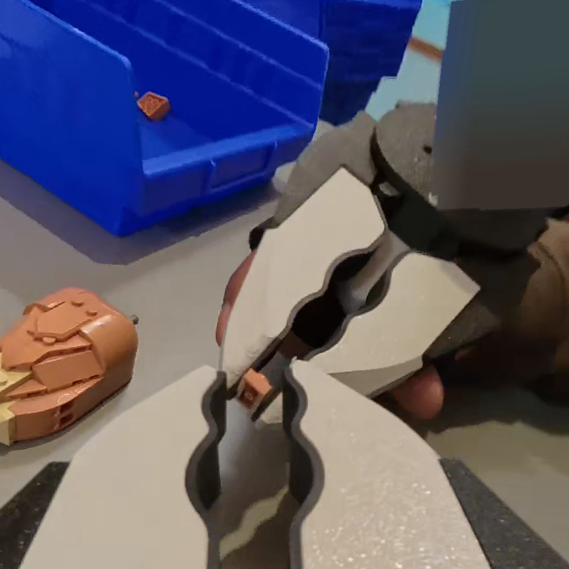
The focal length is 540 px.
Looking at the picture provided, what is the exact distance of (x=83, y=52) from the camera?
0.295 m

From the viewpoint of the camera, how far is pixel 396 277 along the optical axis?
186mm

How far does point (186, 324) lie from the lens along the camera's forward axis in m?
0.301

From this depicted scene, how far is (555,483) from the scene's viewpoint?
289 mm

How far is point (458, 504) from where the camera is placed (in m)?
0.081

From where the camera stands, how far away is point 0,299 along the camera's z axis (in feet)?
0.888
